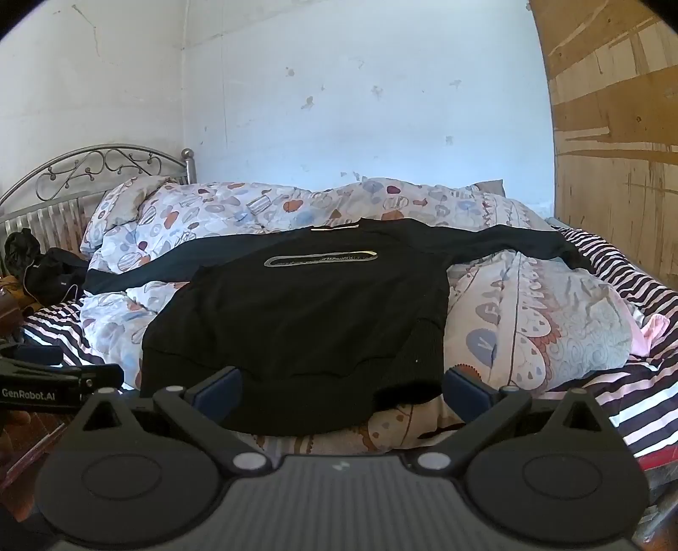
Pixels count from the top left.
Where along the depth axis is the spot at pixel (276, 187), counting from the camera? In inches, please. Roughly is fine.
41 in.
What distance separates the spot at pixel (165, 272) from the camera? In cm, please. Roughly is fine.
69 cm.
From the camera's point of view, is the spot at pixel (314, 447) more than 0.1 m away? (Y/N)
Y.
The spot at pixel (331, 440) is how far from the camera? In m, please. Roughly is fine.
0.26 m.
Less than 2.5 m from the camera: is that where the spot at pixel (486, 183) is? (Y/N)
Y.
